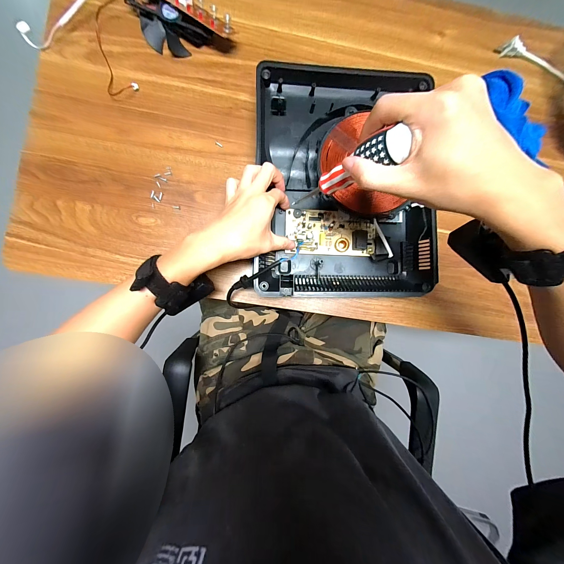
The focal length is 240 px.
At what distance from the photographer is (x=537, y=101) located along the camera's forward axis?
0.45 metres

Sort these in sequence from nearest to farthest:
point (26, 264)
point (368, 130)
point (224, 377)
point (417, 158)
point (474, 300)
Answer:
point (417, 158)
point (368, 130)
point (26, 264)
point (474, 300)
point (224, 377)

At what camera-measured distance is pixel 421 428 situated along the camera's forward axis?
478mm

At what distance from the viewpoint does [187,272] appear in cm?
27.6

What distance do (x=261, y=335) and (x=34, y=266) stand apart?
0.42 meters

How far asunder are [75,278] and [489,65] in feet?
2.73

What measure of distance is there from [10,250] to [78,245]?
0.10 metres

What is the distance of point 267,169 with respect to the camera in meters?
0.32

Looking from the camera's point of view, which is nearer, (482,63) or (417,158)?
(417,158)

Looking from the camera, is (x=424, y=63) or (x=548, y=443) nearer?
(x=548, y=443)

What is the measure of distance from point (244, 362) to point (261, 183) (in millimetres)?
383

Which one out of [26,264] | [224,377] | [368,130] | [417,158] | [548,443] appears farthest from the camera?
[224,377]

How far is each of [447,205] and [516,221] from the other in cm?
4.7

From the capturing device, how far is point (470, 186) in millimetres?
179

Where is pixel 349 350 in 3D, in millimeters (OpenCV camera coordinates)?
(163, 164, 574)

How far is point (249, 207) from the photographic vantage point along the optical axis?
29.6cm

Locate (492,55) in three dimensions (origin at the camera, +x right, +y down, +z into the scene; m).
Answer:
(0.396, -0.428, 0.452)

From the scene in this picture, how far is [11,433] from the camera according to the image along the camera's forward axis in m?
0.28

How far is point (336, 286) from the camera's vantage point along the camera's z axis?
391mm

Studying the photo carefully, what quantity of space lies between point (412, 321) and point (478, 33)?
559 mm

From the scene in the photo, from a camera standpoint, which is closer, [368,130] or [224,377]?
[368,130]

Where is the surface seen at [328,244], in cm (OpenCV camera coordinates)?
(7.3, -5.9, 38.2)

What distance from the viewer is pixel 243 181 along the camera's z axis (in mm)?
318
